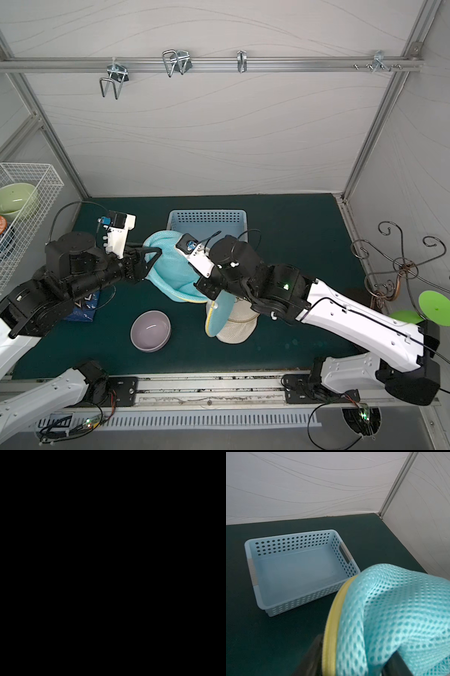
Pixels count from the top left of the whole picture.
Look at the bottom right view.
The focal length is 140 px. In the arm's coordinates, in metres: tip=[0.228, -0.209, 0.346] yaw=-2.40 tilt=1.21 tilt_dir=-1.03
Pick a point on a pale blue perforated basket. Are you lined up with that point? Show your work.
Pale blue perforated basket: pixel (295, 564)
Spot straight below the gripper: (352, 644)
Offset right in the image ≈ -0.051 m
Offset up in the image ≈ 0.284 m
Image right, in the arm's axes = (cos(yaw), sin(yaw)) = (cos(-2.40), sin(-2.40)) = (-0.737, -0.675)
Image up, in the arm's axes = (-sin(yaw), cos(yaw)) = (0.675, -0.737)
Move = offset right × image right + offset up × image up = -0.051 × (-0.737, -0.675) + 0.284 × (0.675, -0.737) = (0.229, -0.175) m
Target = tip + move = (0.228, -0.209) + (0.229, -0.175) = (0.457, -0.384) m
Length of the move = √(0.229² + (-0.175)²) = 0.288 m
Lined up (within 0.02 m)? 0.288 ≥ 0.02, so no
